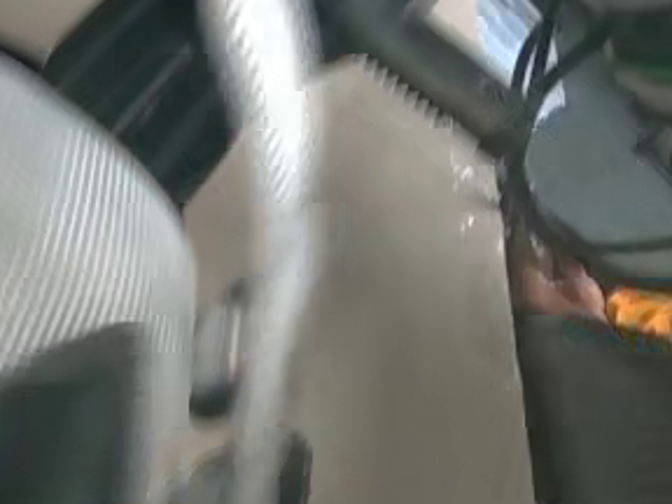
Query: camera distance: the spot at 159,82 less than the spot at 150,222?
Result: no
Query: Depth to the spot at 467,127, please. No need to be exact.
Result: ~7 inches
Query: At what distance from the camera does the spot at 148,101 appear? No need to be exact.
Result: ~6 inches
